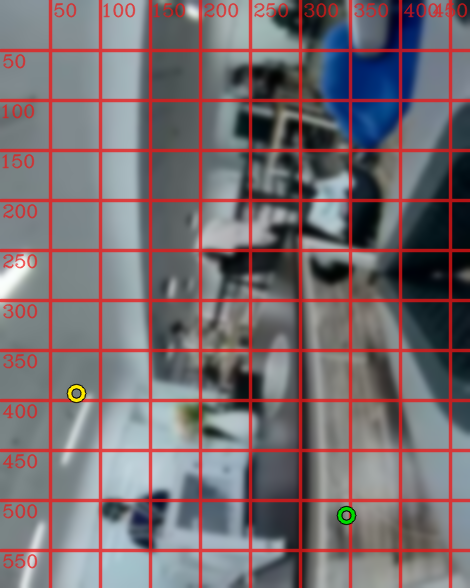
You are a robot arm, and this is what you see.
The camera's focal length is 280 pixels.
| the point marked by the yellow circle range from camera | 5.3 m. |
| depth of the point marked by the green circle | 1.4 m. |
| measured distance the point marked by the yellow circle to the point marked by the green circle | 5.6 m. |
